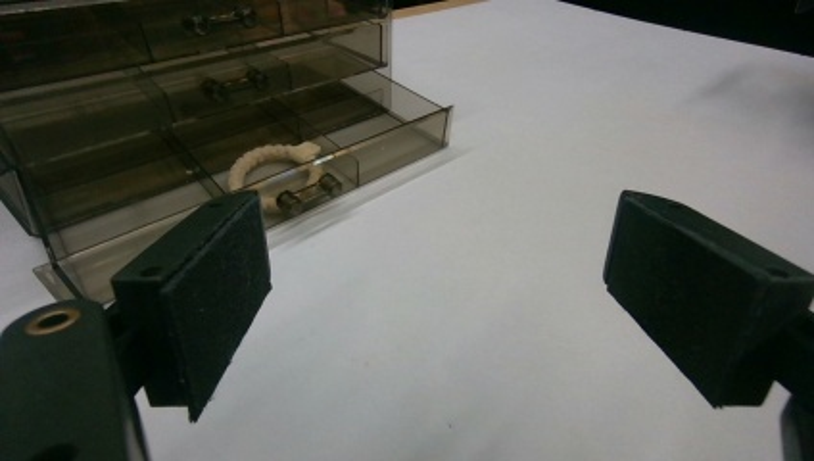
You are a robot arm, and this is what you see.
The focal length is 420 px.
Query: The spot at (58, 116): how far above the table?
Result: Approximately 0.061 m.
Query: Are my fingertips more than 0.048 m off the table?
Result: Yes.
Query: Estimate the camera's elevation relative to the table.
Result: Approximately 0.148 m.
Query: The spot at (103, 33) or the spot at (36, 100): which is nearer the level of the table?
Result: The spot at (36, 100).
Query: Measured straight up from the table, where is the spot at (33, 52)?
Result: Approximately 0.089 m.
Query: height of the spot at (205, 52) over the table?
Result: Approximately 0.077 m.
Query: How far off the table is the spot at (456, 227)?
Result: Approximately 0.000 m.
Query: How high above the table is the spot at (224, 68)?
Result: Approximately 0.066 m.
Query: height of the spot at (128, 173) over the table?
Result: Approximately 0.017 m.
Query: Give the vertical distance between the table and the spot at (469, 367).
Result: Approximately 0.000 m.
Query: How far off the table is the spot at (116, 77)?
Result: Approximately 0.073 m.
